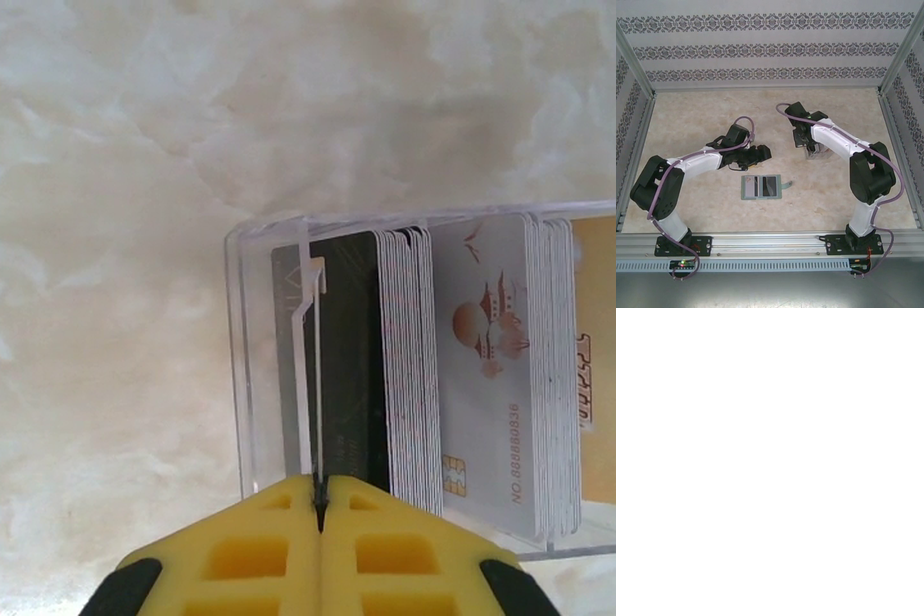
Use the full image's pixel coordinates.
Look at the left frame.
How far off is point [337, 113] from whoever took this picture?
19 centimeters.
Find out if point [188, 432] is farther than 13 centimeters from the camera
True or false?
True.
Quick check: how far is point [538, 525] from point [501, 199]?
13 centimeters.
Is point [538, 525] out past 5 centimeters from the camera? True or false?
True.
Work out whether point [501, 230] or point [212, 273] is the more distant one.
Point [212, 273].
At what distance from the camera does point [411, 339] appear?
12 centimeters.
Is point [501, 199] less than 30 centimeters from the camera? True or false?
True.
